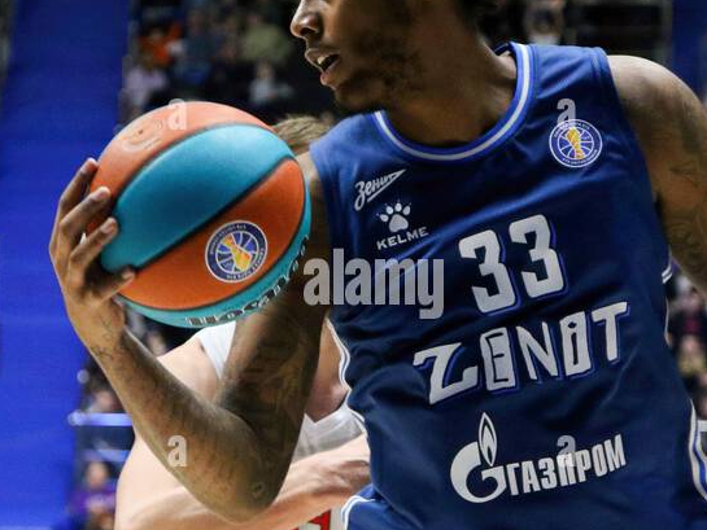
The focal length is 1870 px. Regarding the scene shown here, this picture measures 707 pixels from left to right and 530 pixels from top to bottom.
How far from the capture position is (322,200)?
2.74m

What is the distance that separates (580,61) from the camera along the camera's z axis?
8.84ft

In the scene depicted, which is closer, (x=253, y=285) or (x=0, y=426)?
(x=253, y=285)

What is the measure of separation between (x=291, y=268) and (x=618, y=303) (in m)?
0.46

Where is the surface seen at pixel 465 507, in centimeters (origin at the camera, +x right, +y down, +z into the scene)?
(15, 33, 250)

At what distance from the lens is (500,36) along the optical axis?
15.3 metres

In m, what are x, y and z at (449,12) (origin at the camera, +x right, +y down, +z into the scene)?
(0.14, -0.36, 2.71)

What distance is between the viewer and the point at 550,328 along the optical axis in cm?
253

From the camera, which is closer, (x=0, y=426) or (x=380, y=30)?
(x=380, y=30)

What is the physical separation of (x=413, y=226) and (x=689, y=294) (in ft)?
32.3

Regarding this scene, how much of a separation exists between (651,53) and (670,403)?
12822 millimetres

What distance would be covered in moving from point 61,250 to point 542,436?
68cm

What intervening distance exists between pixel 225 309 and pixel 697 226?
72 cm

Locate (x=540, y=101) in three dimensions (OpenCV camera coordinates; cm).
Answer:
(27, -23, 267)

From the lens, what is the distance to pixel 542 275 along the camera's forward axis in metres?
2.54

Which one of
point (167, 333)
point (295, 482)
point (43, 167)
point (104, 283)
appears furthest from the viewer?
point (43, 167)

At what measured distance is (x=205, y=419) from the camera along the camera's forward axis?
99.4 inches

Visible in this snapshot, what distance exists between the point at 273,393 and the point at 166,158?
1.21 ft

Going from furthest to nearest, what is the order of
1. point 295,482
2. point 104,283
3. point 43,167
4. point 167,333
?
point 43,167 → point 167,333 → point 295,482 → point 104,283

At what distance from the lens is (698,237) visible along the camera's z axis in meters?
2.76

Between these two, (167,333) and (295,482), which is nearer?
(295,482)

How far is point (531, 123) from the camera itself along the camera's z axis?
265 cm

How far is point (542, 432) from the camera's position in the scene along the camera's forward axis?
8.19 ft
